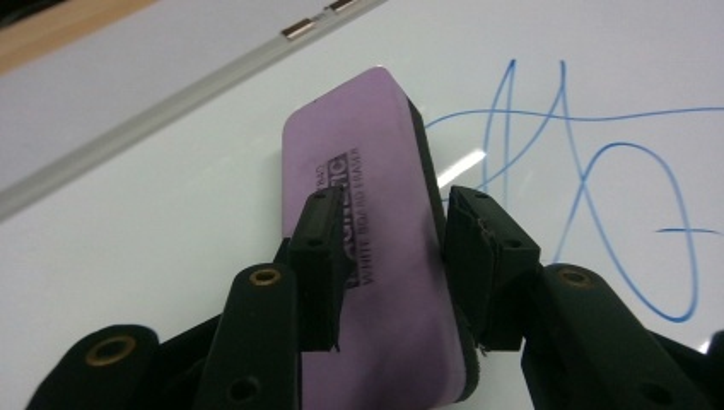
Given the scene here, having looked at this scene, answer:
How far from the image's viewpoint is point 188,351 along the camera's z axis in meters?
0.061

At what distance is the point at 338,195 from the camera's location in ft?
0.303

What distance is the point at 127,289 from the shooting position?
0.488 ft

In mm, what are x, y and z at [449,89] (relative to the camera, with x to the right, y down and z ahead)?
(45, -58, 186)

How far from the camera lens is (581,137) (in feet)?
0.546

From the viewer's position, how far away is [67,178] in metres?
0.178

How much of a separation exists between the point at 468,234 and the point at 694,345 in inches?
4.21

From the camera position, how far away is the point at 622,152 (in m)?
0.161

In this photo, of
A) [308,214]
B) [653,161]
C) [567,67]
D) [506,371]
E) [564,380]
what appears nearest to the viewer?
[564,380]

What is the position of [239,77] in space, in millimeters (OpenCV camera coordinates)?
(-65, -69, 200)

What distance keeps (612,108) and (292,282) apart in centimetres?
17.9

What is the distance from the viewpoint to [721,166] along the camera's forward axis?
6.10 inches

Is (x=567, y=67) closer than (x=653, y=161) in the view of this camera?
No

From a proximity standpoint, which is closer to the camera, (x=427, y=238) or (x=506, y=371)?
(x=427, y=238)

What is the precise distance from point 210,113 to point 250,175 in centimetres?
4.7

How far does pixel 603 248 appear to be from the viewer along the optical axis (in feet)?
0.464

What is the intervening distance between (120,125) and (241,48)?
83 millimetres

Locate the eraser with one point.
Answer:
(362, 154)
